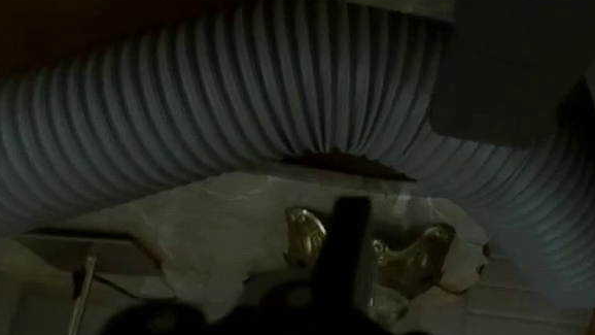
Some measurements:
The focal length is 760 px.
Input: Tell me the distance between the camera and point 121,44. Use centimetres. A rough figure will do.
Output: approx. 63 cm
Input: Check whether the distance from the camera to point 286,52 exceeds 35 cm. Write 1 for yes and 0 for no.
Output: 1
Input: Range to the remote located at 562,7 in centimetres? A rough figure will do.
Output: approx. 19 cm
Input: How far is the grey ribbed hose located at 177,100 from where the picture was taken in centimetres? A rough figure will do.
Output: approx. 59 cm
